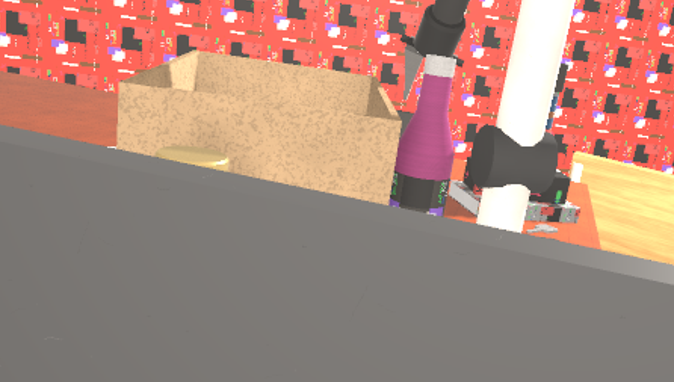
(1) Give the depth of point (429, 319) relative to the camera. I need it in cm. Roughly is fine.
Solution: 21
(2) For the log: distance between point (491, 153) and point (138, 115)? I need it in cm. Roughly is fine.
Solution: 34
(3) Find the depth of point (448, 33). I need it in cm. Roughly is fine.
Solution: 99
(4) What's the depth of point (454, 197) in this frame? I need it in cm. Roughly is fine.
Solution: 111
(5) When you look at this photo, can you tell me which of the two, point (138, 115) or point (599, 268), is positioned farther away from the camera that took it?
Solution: point (138, 115)
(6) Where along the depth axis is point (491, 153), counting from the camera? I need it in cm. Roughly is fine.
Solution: 70
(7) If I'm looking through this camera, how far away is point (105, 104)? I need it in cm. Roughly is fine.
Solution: 146
